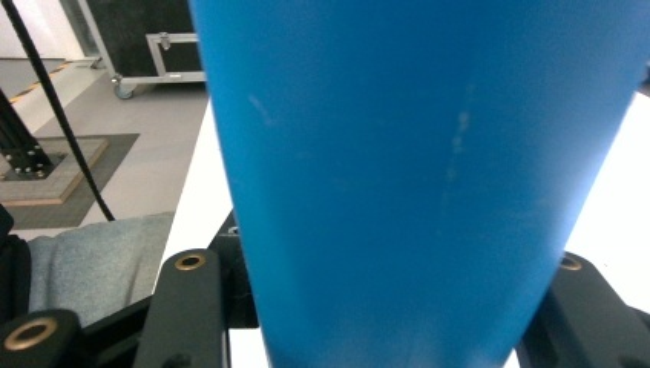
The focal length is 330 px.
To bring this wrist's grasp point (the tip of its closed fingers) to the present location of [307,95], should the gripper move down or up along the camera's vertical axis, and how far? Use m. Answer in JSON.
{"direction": "up", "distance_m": 0.016}

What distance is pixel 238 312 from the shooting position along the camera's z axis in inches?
3.10

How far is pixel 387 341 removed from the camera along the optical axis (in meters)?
0.06

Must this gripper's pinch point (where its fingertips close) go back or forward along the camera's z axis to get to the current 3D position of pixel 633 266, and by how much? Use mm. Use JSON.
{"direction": "forward", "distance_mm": 106}

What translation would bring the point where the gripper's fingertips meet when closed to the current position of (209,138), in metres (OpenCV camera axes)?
(-0.127, -0.052, 0.229)

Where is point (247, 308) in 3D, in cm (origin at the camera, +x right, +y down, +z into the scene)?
(-1.8, 3.0, 7.9)

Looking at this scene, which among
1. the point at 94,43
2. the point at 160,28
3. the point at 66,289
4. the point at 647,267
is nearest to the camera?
the point at 647,267

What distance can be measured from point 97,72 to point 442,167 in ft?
8.69

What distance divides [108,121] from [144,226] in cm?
157.5

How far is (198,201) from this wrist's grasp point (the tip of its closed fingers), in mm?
190

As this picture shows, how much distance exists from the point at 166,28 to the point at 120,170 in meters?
0.79

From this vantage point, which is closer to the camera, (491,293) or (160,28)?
(491,293)

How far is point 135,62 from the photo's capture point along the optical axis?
5.724ft

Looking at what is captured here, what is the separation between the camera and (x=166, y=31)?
64.90 inches

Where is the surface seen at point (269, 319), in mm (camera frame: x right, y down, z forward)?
(-11, 27, 65)

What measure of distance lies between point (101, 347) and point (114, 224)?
1.146 feet

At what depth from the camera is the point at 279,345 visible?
0.07m

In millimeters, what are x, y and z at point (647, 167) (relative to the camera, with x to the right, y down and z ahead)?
(295, -14, 302)

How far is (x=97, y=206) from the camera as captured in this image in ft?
3.71

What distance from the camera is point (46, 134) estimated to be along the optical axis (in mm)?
1532

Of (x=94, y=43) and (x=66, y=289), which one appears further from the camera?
(x=94, y=43)

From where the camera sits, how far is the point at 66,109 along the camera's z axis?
1723 mm

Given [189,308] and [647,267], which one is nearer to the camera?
[189,308]

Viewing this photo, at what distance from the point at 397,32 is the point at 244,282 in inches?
2.61

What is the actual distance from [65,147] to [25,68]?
140.4 cm

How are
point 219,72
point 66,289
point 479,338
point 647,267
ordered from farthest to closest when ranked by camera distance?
point 66,289, point 647,267, point 479,338, point 219,72

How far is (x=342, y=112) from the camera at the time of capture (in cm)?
3.7
